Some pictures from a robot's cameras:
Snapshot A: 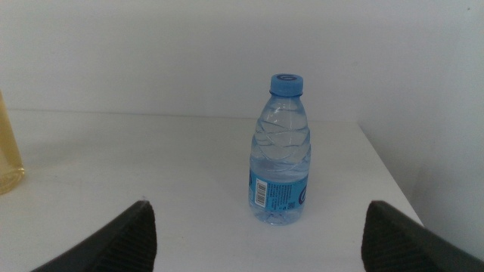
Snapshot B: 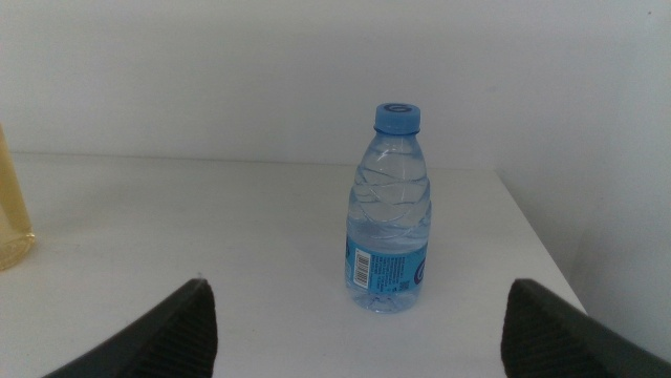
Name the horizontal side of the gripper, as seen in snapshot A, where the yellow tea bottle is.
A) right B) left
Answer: B
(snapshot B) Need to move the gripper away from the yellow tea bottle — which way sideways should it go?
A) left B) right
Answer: B
